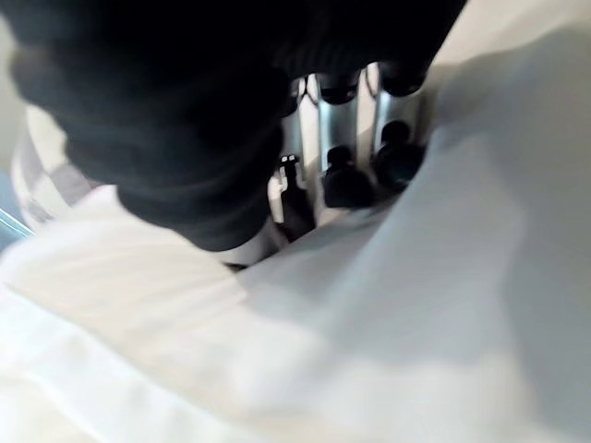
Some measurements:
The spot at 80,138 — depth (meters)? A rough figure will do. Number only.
0.08
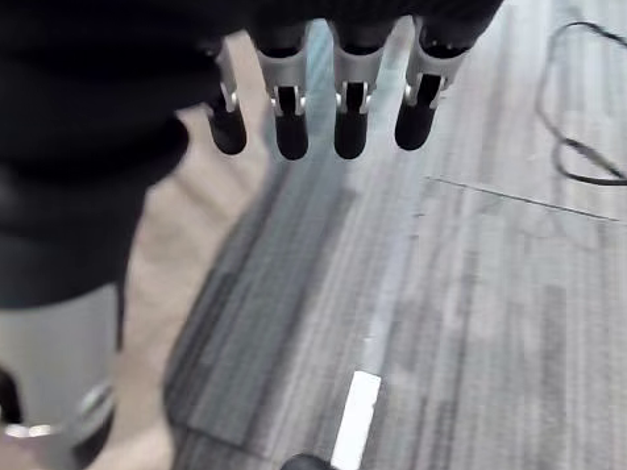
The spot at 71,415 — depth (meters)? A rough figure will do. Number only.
0.07
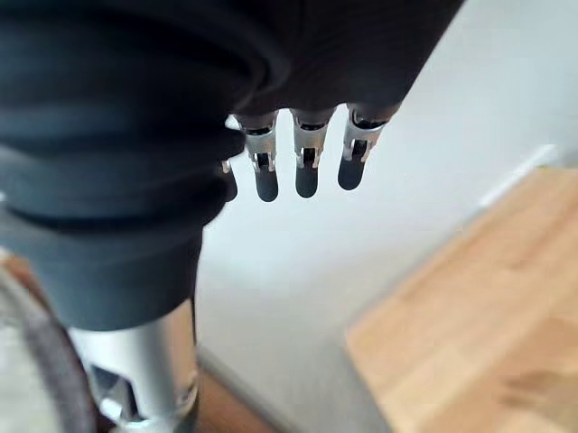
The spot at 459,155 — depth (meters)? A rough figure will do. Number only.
0.56
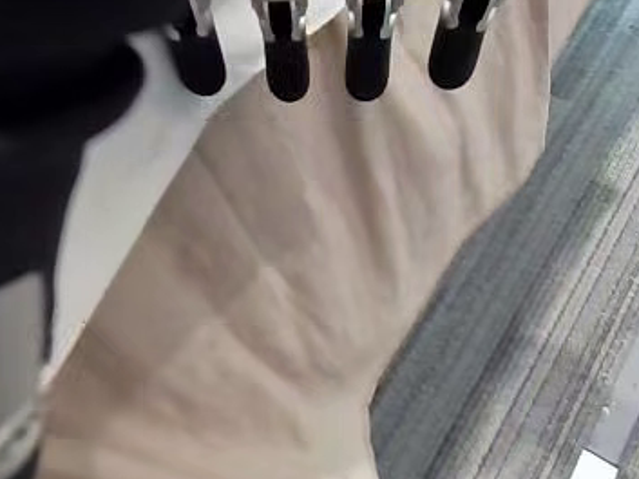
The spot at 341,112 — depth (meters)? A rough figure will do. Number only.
0.23
